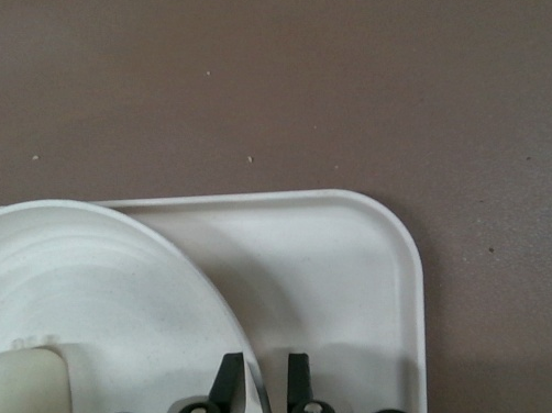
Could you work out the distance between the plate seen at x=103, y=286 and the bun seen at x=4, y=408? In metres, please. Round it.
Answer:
0.06 m
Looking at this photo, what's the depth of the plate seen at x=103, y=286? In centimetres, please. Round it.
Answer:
19 cm
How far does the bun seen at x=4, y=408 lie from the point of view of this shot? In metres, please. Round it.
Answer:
0.16 m
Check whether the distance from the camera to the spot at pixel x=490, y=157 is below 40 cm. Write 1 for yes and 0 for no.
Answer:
1
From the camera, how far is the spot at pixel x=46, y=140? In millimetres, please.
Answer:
221 mm
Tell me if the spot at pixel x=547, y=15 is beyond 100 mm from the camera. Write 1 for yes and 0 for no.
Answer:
1
